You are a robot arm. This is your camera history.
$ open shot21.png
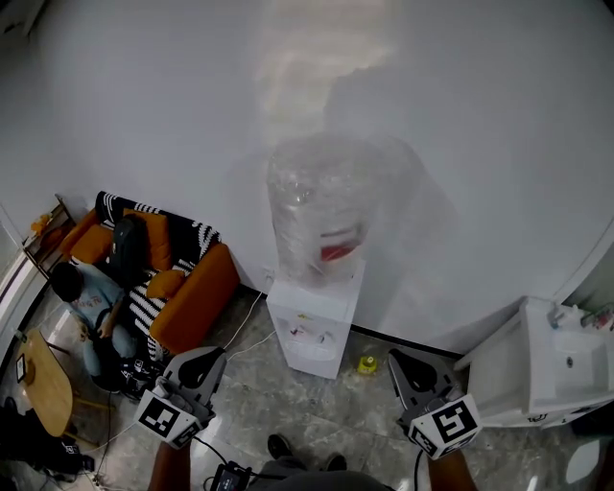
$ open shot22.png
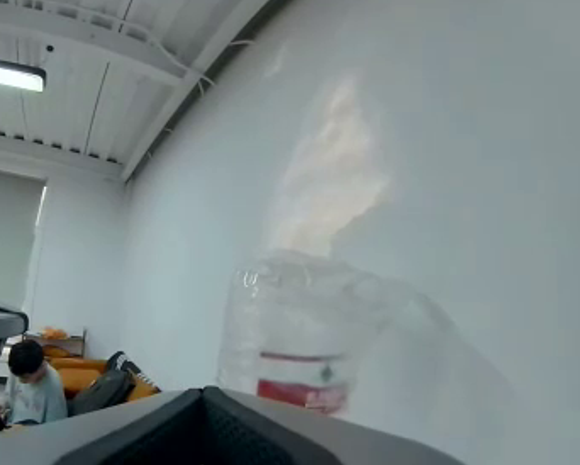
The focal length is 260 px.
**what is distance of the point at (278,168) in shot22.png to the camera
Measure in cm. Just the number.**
89.9

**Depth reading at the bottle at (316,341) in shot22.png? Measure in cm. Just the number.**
35.1

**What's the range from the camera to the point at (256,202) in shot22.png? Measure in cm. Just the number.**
94.4

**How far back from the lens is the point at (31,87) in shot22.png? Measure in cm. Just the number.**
94.4

